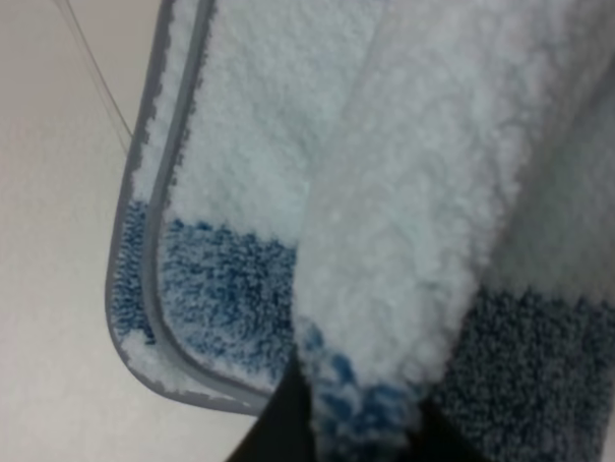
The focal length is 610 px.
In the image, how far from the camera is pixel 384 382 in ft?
0.31

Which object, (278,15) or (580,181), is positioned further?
(278,15)

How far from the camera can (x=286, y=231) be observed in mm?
201

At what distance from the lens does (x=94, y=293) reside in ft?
0.68

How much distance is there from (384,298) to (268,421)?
27 millimetres

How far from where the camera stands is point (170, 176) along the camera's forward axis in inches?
7.99

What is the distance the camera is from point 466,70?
10.6 centimetres

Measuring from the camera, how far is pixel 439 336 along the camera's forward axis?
10.1 centimetres

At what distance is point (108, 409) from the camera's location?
0.21 meters

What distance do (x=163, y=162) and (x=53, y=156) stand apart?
3.8 cm

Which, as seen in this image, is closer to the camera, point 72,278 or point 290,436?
point 290,436

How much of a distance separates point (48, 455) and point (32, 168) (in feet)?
0.31

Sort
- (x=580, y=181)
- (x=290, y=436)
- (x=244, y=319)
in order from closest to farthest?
(x=290, y=436) → (x=580, y=181) → (x=244, y=319)

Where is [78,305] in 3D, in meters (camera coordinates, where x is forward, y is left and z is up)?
(0.208, 0.076, -0.025)

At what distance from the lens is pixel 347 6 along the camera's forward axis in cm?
19.8

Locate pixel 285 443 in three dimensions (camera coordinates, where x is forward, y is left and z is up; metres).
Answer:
(0.086, 0.003, -0.029)

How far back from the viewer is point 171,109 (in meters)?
0.20

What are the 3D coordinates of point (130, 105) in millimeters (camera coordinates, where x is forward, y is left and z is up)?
(210, 59, 42)

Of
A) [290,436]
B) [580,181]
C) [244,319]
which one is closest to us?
[290,436]

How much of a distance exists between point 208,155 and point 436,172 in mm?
114

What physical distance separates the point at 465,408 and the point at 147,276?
106 millimetres

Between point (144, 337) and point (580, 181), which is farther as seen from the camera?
point (144, 337)

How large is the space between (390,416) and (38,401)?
156 millimetres
